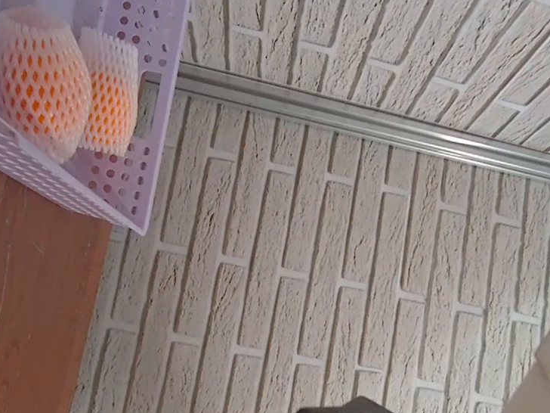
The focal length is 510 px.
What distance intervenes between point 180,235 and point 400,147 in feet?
1.18

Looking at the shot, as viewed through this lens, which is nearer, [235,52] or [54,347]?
[54,347]

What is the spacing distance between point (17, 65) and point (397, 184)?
554 mm

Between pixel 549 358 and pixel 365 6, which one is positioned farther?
pixel 365 6

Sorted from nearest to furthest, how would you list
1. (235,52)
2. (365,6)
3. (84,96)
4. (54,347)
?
(84,96)
(54,347)
(365,6)
(235,52)

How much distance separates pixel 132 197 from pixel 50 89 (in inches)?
6.76

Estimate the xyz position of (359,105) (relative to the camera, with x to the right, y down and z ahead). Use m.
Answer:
(0.131, -0.135, 0.807)

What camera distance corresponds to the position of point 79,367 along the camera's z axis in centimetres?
63.6

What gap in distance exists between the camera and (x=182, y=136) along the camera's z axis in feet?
2.61

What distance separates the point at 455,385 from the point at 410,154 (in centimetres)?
33.7

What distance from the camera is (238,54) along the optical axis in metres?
0.77

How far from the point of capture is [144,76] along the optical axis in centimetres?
58.3

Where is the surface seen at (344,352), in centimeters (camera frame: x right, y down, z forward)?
(10.2, 20.1, 71.3)

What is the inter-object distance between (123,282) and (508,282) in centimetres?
57.3

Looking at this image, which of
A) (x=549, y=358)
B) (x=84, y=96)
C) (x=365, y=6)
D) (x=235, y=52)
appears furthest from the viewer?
(x=235, y=52)

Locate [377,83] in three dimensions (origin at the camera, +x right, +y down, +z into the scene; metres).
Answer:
(0.146, -0.153, 0.748)

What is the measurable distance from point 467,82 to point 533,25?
11.8 cm

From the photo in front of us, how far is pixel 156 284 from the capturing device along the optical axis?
73.0cm

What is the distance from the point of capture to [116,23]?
57.3cm

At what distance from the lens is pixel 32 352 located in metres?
0.50

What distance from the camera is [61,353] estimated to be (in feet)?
1.88

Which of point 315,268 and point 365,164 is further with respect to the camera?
point 365,164

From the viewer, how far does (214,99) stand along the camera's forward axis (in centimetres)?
81.5
